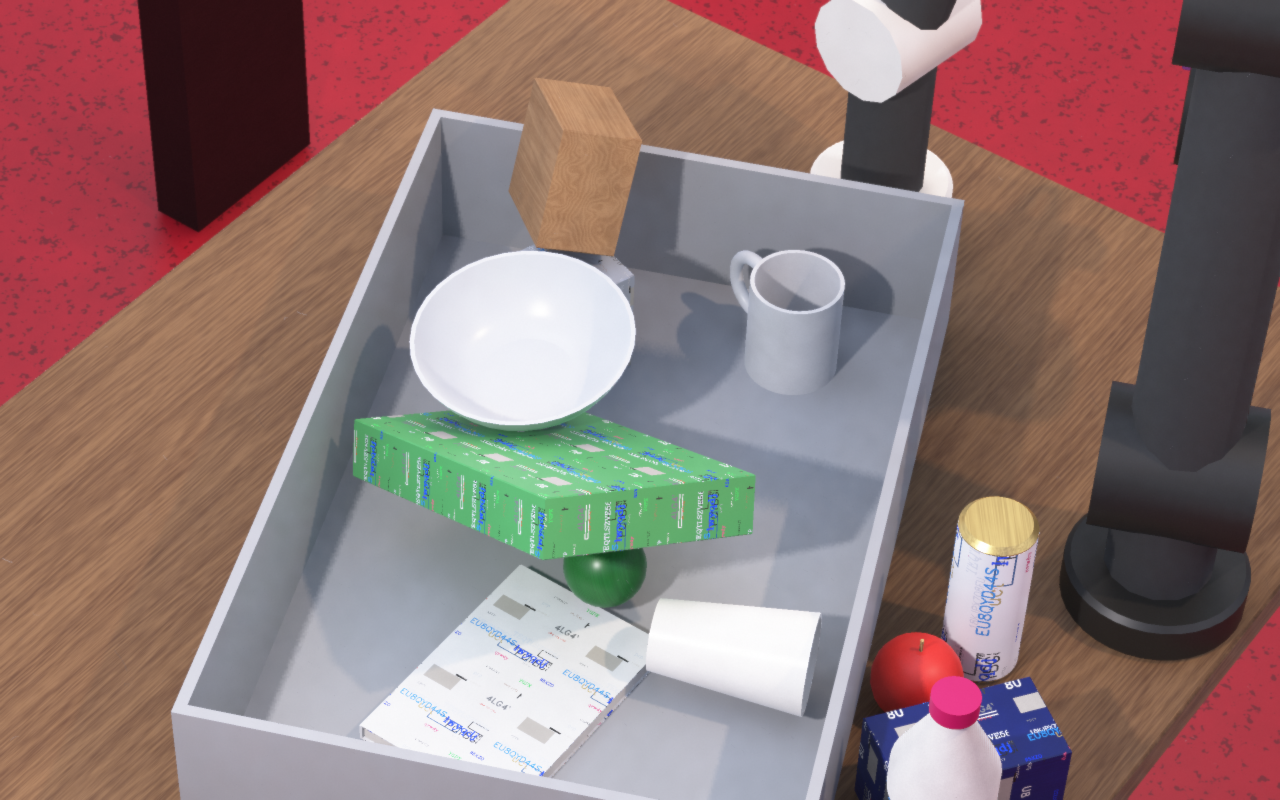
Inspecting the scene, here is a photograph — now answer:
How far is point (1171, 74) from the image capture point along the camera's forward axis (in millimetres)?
3855

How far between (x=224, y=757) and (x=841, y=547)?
19.22 inches

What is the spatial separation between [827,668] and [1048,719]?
0.18 meters

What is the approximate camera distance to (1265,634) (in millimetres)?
3230

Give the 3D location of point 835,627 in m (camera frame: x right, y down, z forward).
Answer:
(0.134, 0.155, 2.220)

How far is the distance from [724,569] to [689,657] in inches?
5.39

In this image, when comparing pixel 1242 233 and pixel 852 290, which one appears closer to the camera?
pixel 1242 233

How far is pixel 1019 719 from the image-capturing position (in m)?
2.07

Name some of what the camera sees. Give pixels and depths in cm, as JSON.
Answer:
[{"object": "bowl", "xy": [522, 340], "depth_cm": 228.2}, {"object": "can", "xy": [990, 586], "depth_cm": 212.0}]

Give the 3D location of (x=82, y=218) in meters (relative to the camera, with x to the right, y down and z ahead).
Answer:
(-0.620, -0.202, 3.615)

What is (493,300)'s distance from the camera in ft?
7.49

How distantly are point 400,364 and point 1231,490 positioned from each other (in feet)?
2.07

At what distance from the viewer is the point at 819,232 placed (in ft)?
7.89

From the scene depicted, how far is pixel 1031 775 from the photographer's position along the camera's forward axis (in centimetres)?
206.0

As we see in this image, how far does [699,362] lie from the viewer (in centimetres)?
240.1

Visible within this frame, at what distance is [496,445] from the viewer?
2170 millimetres

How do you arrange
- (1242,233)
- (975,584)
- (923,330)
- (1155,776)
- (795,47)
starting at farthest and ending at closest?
1. (795,47)
2. (1155,776)
3. (923,330)
4. (975,584)
5. (1242,233)

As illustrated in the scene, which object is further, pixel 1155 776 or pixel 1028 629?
pixel 1155 776
